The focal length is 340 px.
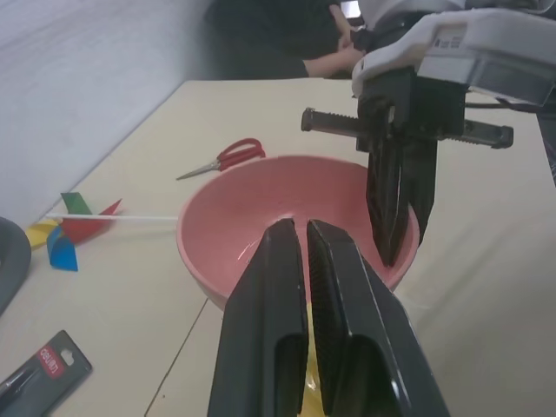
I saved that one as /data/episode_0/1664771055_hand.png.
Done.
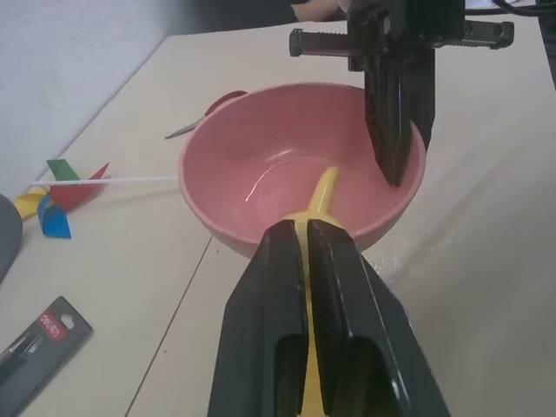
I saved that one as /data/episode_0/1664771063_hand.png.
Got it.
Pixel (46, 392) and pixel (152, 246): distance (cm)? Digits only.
15.5
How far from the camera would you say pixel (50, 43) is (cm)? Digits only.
55.2
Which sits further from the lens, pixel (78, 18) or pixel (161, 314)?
pixel (78, 18)
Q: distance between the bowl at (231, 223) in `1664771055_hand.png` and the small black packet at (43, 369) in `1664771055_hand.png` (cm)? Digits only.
25.8
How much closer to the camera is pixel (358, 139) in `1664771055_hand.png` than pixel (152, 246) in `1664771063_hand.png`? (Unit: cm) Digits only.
14.6
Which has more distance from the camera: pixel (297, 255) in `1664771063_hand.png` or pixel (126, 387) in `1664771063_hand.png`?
pixel (126, 387) in `1664771063_hand.png`
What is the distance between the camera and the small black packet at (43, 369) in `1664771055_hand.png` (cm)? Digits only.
32.2
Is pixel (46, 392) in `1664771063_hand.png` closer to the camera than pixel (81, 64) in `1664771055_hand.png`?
Yes
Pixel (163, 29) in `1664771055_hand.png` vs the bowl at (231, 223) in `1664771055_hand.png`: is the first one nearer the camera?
No
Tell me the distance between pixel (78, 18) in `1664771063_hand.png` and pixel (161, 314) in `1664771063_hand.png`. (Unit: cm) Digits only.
57.9
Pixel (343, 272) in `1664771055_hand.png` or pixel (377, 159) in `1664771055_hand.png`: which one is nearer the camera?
pixel (343, 272) in `1664771055_hand.png`
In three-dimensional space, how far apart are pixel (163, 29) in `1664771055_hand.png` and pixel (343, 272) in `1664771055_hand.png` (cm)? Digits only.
88.9
